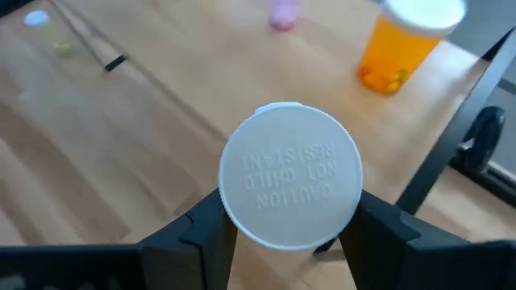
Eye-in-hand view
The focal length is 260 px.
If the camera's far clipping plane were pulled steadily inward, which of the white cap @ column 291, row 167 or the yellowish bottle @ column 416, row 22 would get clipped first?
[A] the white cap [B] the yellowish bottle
B
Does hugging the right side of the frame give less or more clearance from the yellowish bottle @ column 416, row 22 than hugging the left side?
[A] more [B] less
B
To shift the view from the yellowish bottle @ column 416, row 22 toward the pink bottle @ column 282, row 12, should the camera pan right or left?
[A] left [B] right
A
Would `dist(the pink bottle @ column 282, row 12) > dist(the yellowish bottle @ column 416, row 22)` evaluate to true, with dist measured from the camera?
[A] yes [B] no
A
